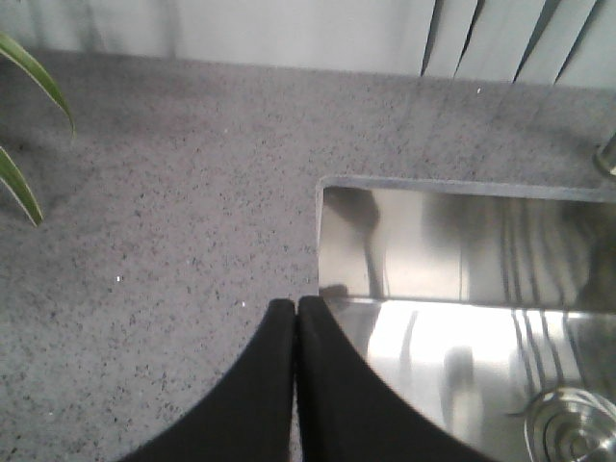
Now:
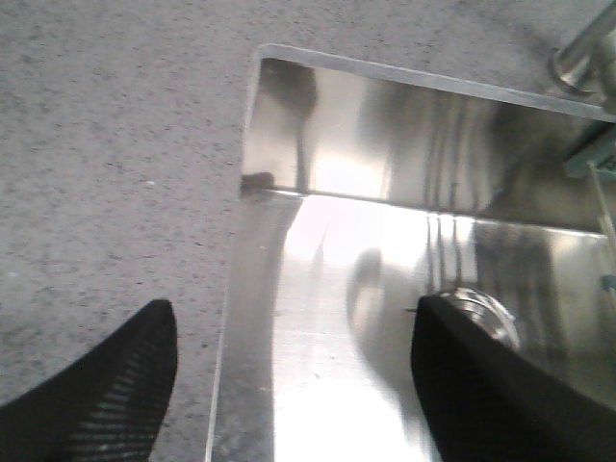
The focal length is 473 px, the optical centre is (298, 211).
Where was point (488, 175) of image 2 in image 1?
[566, 265]
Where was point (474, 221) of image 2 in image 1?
[564, 315]
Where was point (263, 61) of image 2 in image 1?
[325, 189]
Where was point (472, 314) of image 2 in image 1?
[579, 416]
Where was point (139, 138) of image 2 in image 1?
[229, 267]
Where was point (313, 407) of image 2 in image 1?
out of view
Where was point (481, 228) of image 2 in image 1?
[573, 322]
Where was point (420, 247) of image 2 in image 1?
[511, 346]
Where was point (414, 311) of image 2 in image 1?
[516, 415]
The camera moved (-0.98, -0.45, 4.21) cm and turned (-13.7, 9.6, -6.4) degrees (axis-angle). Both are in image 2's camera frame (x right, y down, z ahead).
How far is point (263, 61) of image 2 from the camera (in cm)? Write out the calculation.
Same point in image 1: (325, 189)
Lens distortion: small
With the camera's turn undone = (325, 189) rotated by (13.7, -9.6, 6.4) degrees = (254, 71)
Disparity in y = 71 − 61 = 10 px
Pixels from centre = 71 − 211 = -140 px
Depth = (focal length × move down − pixels from centre × move ahead) ÷ disparity = (473 × (-0.45) − (-140) × 4.21) ÷ 10 = (-212.85 − (-589.4)) ÷ 10 = 376.55 ÷ 10 = 37.7 cm
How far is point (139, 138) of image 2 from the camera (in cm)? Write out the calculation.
Same point in image 1: (229, 267)
Lens distortion: small
With the camera's turn undone = (229, 267) rotated by (13.7, -9.6, 6.4) degrees = (145, 140)
Disparity in x = 145 − 139 = 6 px, too small to triangulate
Depth by eye ≈ 30.7 cm
